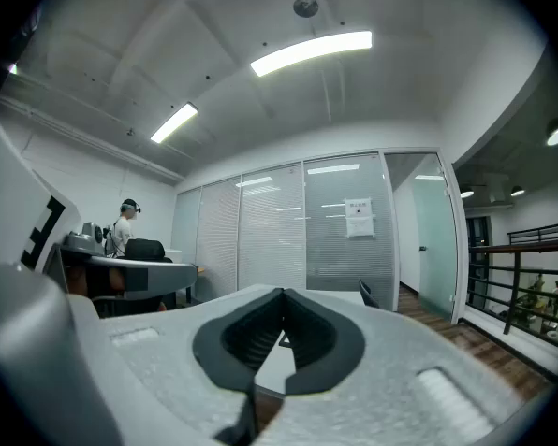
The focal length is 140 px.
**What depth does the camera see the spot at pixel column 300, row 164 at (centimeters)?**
202.8 cm

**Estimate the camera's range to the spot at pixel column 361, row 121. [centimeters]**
174.2 cm

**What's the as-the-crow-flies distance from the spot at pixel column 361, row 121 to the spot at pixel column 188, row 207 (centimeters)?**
376.1 cm

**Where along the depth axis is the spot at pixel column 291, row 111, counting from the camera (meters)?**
2.235 m

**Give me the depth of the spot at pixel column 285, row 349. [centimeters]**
50.1 cm

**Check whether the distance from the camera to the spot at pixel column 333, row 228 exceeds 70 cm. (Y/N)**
Y

